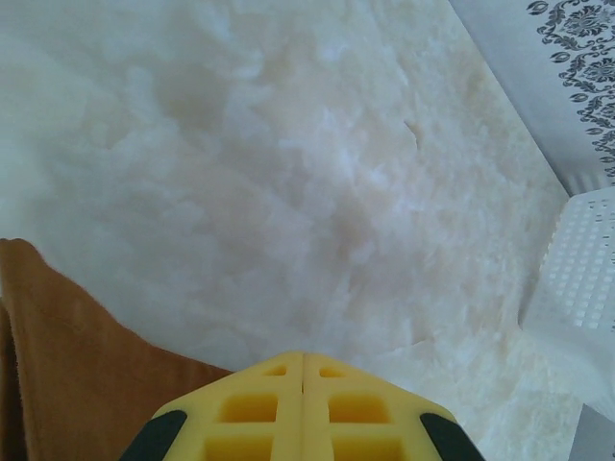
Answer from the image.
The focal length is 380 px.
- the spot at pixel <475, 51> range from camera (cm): 33.5
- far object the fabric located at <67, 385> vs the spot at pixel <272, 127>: spot at pixel <272, 127>
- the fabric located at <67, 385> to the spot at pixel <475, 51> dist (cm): 38.6
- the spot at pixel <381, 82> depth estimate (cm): 27.0
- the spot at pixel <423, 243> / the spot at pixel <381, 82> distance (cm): 13.4
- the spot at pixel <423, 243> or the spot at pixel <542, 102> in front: spot at pixel <423, 243>
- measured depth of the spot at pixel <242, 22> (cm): 20.4
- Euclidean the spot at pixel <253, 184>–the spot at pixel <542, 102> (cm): 35.3
